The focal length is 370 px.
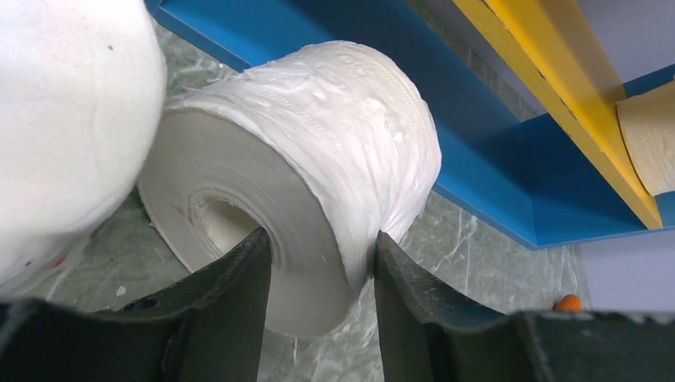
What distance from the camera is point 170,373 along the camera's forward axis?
0.186 ft

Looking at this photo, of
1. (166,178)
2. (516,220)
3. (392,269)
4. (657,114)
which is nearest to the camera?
(392,269)

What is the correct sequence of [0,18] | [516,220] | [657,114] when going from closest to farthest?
[0,18] → [657,114] → [516,220]

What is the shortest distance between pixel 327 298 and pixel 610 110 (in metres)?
0.36

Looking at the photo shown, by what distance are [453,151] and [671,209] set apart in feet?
0.80

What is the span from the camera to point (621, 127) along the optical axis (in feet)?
1.19

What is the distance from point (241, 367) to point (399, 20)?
0.39 meters

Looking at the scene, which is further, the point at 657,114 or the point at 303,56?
the point at 657,114

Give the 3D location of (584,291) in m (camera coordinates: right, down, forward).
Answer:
(0.411, 0.167, 0.606)

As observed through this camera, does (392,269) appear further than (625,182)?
No

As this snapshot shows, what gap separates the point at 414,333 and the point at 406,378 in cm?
1.7

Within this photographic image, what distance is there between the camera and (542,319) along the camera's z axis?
0.126 feet

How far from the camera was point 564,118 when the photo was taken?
0.25 meters

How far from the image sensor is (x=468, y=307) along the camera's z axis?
7.5cm

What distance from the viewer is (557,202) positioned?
1.588 ft

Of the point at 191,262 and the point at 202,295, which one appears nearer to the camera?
the point at 202,295

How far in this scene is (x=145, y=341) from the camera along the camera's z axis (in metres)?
0.05

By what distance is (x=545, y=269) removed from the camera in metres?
0.52

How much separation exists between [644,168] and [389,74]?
33.3 cm

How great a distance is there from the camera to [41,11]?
0.07m

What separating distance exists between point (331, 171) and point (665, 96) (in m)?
0.39

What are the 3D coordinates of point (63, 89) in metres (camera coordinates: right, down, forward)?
(-0.055, -0.020, 0.074)

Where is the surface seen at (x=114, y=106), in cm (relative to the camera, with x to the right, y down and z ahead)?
(-4.8, -1.8, 8.0)
